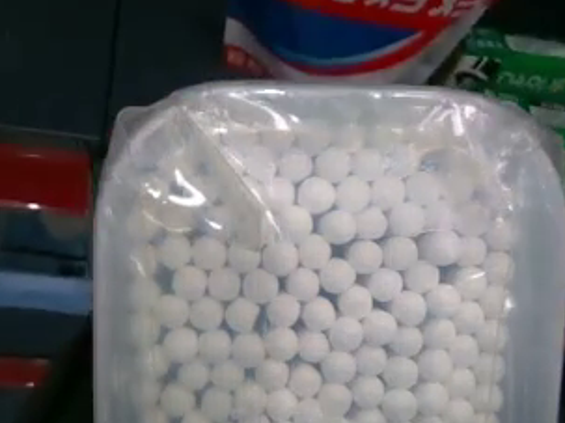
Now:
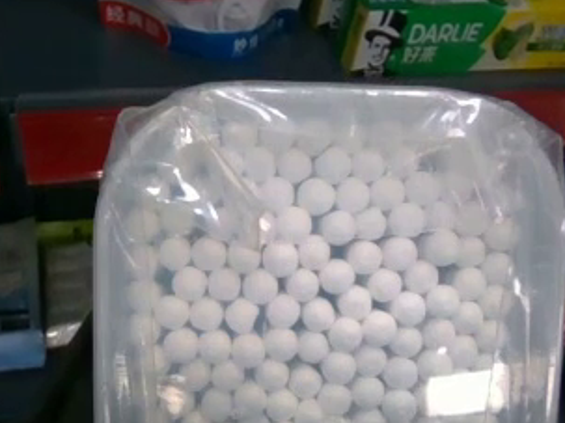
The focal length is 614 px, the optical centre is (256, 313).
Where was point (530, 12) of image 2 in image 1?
out of view
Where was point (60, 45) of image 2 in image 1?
[175, 84]
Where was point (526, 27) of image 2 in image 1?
out of view
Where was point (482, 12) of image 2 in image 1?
out of view
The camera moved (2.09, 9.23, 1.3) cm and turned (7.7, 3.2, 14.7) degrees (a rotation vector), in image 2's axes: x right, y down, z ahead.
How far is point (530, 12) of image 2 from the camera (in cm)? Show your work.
In image 1: out of view, so can't triangulate
Depth ≈ 40.5 cm
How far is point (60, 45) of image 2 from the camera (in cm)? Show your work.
In image 1: (175, 84)
Lens distortion: small
Corrected for the turn = (175, 84) rotated by (-7.7, -3.2, -14.7) degrees = (100, 202)
Disparity in y = 202 - 45 = 157 px
Pixels from centre = 202 - 313 = -111 px
Depth = (focal length × move down - pixels from centre × move ahead) / disparity = (614 × 9.23 - (-111) × 1.3) / 157 = (5667.22 - (-144.3)) / 157 = 5811.52 / 157 = 37.0 cm
